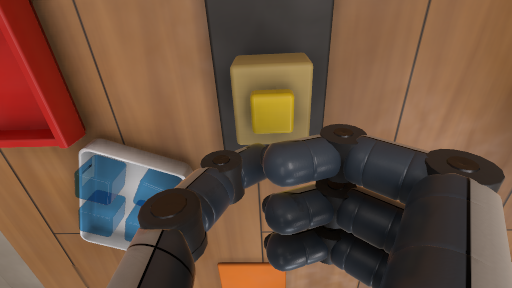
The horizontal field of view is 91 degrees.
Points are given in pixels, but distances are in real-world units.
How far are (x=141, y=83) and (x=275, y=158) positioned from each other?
0.589 feet

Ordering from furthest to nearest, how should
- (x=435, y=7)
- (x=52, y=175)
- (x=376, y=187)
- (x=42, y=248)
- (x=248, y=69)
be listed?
(x=42, y=248)
(x=52, y=175)
(x=435, y=7)
(x=248, y=69)
(x=376, y=187)

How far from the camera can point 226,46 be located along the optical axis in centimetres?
18.8

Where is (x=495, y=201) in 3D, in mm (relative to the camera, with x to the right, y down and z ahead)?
(55, 13, 57)

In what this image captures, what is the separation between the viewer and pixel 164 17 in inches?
7.49

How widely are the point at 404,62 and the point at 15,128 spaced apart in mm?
346

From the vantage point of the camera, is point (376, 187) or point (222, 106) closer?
point (376, 187)

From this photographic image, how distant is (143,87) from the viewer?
218mm

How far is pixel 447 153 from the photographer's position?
7.3 cm

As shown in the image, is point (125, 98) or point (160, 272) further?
point (125, 98)

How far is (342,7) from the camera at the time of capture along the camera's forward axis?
18.3 cm

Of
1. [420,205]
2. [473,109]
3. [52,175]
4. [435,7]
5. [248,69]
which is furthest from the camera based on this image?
[52,175]

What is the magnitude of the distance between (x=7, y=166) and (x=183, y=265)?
1.009 ft

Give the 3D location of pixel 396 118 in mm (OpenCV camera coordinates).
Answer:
(125, -23, 224)

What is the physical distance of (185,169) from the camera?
0.243 m

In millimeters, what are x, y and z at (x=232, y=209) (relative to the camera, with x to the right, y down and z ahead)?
(-27, 74, 285)

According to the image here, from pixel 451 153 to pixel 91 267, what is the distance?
16.87 inches

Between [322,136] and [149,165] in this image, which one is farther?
[149,165]

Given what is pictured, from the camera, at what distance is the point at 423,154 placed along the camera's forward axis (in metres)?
0.074

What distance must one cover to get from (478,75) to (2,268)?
2.331 metres

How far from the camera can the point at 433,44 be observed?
0.193m

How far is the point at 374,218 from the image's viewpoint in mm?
87

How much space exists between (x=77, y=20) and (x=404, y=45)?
252 millimetres
